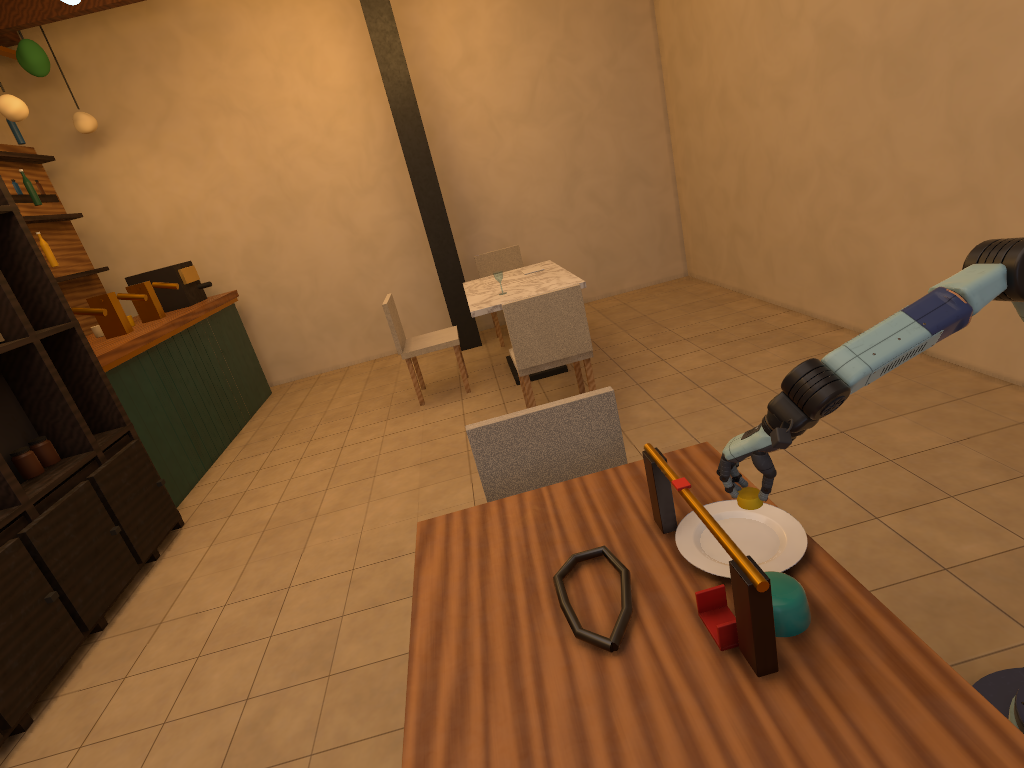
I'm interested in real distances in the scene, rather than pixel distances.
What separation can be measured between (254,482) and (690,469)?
346.2 centimetres

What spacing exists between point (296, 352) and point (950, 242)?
230.90 inches

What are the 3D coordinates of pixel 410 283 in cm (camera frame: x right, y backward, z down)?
(-113.8, -622.4, -112.7)

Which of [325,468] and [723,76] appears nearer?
[325,468]

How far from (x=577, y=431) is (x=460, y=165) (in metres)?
4.865

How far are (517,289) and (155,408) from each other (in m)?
2.770

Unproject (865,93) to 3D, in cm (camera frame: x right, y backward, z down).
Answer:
(210.6, -330.8, -173.1)

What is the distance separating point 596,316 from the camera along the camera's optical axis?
232.76 inches

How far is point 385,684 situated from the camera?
2.029 m

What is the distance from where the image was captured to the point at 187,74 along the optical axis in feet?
17.477

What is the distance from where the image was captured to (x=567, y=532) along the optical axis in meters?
1.359

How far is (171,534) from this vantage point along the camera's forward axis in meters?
3.548

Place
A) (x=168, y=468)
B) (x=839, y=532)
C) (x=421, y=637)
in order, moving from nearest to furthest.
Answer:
1. (x=421, y=637)
2. (x=839, y=532)
3. (x=168, y=468)

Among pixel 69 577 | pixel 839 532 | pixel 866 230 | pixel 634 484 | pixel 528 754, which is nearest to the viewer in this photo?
pixel 528 754

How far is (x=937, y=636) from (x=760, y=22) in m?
4.205

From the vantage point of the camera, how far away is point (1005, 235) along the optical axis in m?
2.703

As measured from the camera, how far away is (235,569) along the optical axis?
2987 millimetres

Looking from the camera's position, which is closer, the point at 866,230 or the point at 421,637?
the point at 421,637

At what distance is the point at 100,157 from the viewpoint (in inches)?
214.91

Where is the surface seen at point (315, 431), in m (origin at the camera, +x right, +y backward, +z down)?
(-1.657, -4.681, 0.400)

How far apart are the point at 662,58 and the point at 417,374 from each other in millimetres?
4157

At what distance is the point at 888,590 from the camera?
74.51 inches

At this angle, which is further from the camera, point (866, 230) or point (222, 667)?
point (866, 230)
